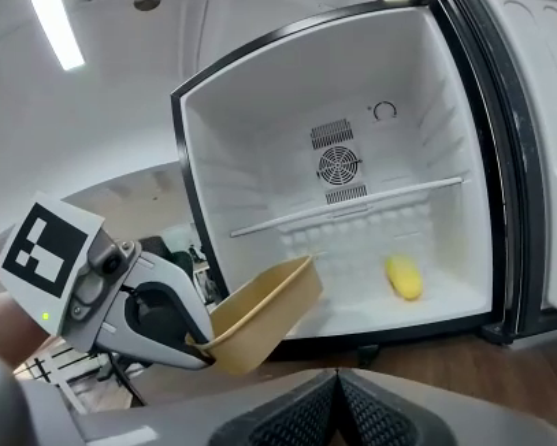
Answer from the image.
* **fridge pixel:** (x=352, y=185)
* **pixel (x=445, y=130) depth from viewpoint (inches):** 8.9
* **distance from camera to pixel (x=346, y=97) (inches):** 16.3
